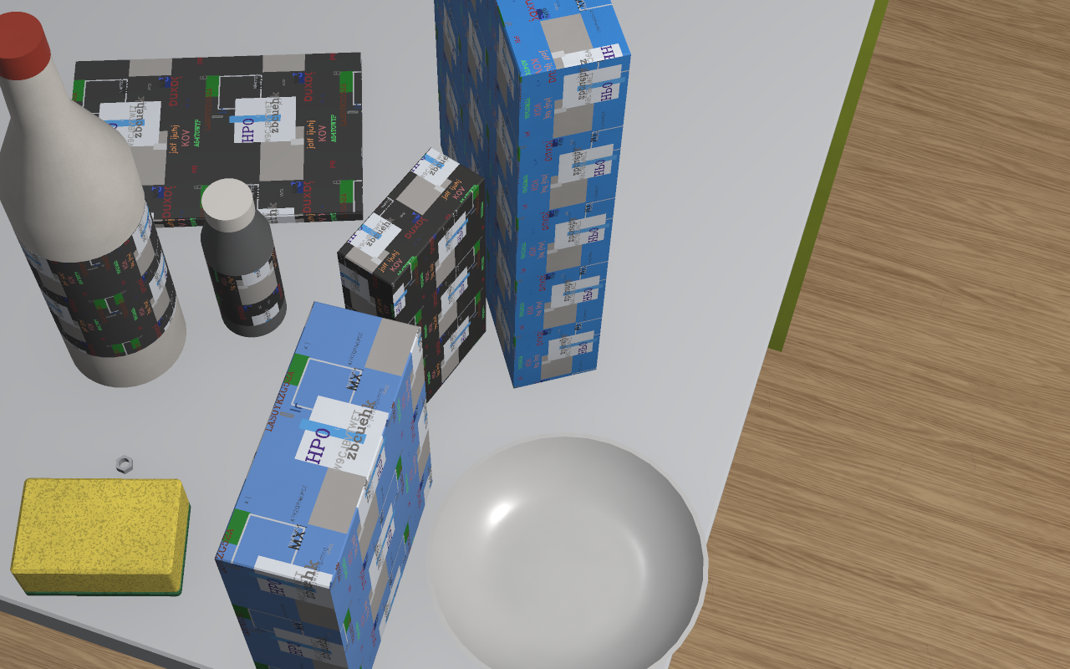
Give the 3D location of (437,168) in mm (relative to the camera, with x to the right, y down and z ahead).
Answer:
(-55, -94, 950)

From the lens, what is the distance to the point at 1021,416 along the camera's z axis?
1904mm

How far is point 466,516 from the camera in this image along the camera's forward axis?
101.5 centimetres

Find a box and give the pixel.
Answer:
(425, 262)

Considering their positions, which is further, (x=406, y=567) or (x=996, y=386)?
(x=996, y=386)

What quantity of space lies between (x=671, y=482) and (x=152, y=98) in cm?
46.3

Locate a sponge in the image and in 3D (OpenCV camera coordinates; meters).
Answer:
(101,537), at (-0.253, 0.118, 0.980)

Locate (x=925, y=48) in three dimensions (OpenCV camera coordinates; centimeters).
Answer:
(50.5, -37.0, 216.8)

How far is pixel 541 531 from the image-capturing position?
1.02m

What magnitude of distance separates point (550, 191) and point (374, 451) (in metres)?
0.17

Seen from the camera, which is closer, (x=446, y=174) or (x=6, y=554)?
(x=446, y=174)

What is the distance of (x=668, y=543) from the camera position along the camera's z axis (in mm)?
1013

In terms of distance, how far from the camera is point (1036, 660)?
1.76m

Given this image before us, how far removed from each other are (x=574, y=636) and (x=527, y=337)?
18.2 cm

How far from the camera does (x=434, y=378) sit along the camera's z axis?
105.7 cm

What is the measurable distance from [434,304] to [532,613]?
0.19m

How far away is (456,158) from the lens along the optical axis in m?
1.10

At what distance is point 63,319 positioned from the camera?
3.310 feet

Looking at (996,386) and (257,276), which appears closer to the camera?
(257,276)
